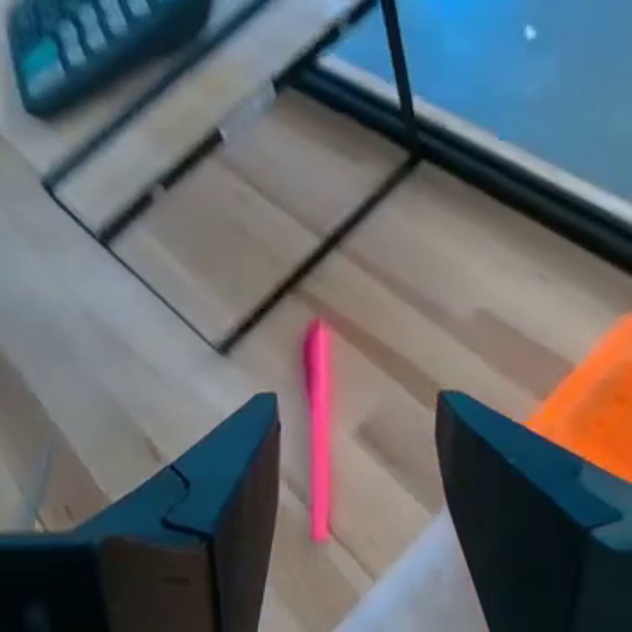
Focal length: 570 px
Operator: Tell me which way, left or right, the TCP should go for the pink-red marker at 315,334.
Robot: left
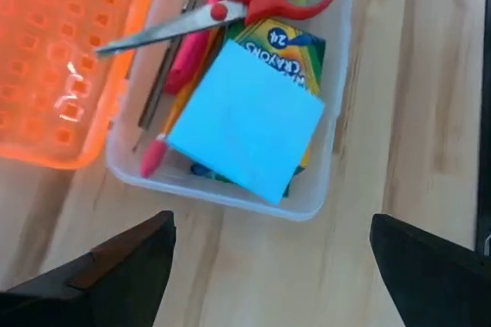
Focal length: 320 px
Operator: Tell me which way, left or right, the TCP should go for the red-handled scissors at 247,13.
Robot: left
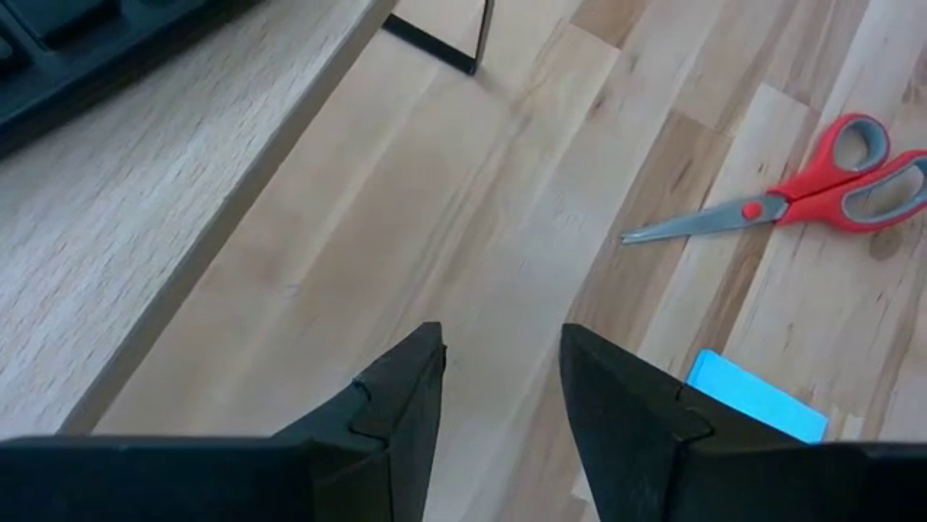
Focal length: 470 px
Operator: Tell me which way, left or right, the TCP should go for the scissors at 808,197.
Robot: right
